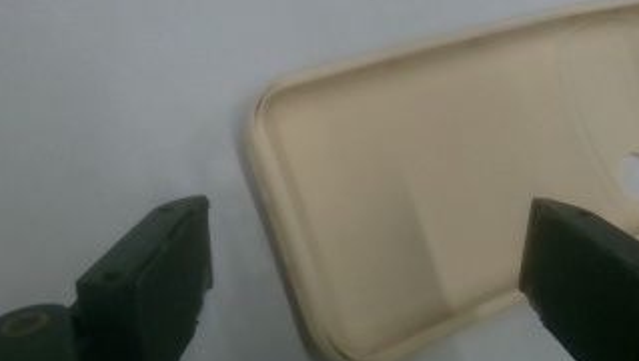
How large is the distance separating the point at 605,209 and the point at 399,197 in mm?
76

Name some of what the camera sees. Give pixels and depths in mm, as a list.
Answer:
- cream plastic phone case [493,173]: 140 mm

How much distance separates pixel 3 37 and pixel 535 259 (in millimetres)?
139

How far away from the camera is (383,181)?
0.429 feet

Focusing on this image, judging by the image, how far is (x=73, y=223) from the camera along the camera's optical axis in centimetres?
11.0

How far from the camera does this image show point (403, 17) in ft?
0.47

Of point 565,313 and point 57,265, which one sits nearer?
point 565,313

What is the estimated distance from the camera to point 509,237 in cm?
13.7

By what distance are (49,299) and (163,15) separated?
0.08 m

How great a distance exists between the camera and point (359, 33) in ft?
0.46

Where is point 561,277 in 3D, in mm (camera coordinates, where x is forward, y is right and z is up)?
(79, 45, -18)

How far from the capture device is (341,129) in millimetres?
131

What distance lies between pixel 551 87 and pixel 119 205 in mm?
144

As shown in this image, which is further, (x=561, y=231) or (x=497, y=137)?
(x=497, y=137)

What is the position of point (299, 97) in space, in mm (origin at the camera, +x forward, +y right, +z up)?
(130, -6, 25)

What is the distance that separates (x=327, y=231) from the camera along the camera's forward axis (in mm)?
124

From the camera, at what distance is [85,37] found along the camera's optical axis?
120mm

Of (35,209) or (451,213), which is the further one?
(451,213)
